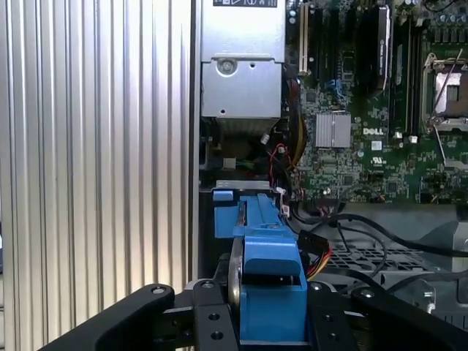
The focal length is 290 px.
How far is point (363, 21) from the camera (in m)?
0.36
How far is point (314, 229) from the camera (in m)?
0.38
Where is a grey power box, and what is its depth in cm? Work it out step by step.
Location: (243, 32)
Edge pixels: (202, 66), (281, 66)
Size in the image = 281 − 202 = 79 px
Actual size ≈ 6.2 cm
Distance = focal length × actual size ÷ size in the image = 290 × 6.2 ÷ 79 = 22.8 cm
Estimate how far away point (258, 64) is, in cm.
22.6
